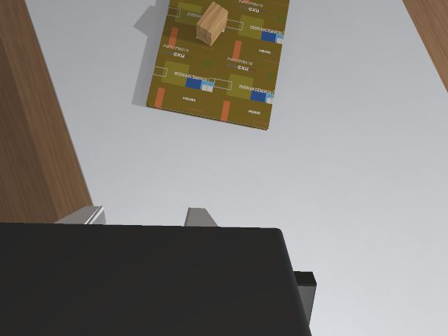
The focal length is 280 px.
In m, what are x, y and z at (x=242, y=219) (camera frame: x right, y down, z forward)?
(0.024, 0.068, 0.370)

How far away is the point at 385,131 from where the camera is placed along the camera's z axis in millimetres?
399

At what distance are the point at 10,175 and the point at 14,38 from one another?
49.4 cm

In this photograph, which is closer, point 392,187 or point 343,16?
point 392,187

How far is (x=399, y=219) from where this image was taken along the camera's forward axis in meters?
0.386

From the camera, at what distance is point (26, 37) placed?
998mm

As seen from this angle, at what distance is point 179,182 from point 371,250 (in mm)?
269

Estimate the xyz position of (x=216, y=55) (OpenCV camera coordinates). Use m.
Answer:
(-0.010, -0.155, 0.384)

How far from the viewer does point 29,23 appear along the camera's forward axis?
1.005 metres

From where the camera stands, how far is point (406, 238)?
38.4cm

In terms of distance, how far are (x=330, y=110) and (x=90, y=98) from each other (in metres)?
0.331

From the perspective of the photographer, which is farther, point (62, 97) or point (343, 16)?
point (343, 16)

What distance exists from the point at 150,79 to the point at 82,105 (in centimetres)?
9.6

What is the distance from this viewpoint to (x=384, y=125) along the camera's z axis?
400 mm

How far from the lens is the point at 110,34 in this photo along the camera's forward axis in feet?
1.269

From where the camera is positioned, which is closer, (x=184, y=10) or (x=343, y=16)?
(x=184, y=10)

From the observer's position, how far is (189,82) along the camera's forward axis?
377 mm
